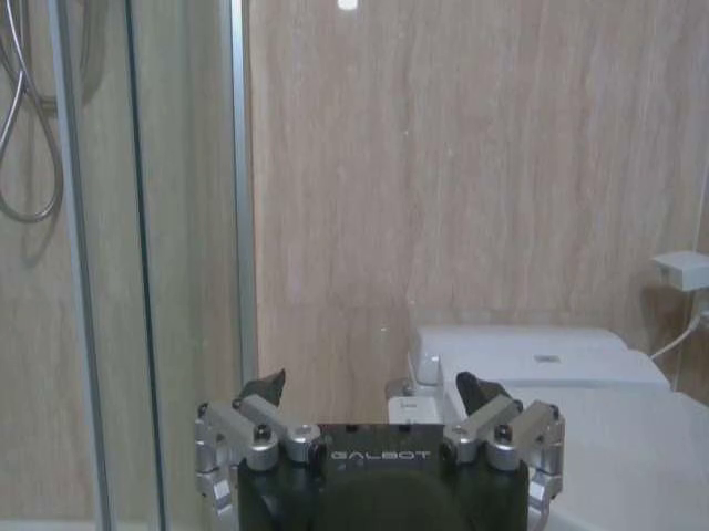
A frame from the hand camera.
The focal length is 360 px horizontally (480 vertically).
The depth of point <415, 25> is 79.4 cm.
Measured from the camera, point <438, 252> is 86.3 cm away.
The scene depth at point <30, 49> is 78.0 cm.
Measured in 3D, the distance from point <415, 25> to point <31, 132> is 89.0 cm.
